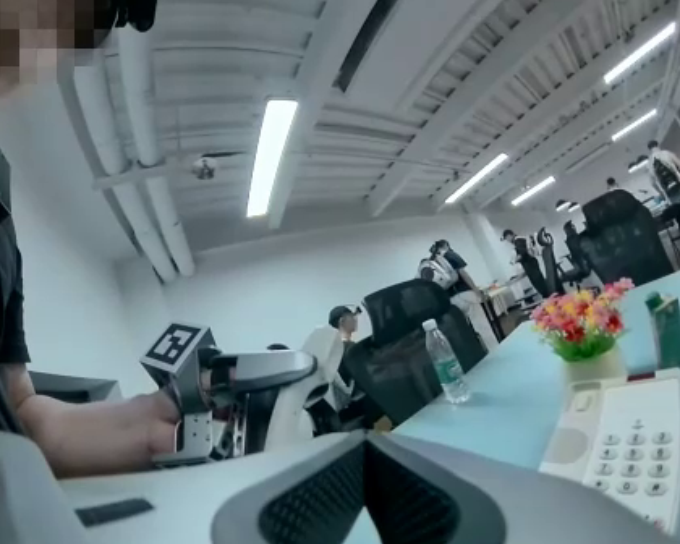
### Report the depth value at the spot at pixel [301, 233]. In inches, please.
132.2 inches.

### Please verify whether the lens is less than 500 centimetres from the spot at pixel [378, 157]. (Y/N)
Y

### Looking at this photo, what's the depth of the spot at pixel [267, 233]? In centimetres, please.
Around 319.4 centimetres.

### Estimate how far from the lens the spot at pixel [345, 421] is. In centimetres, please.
Roughly 148.4 centimetres.

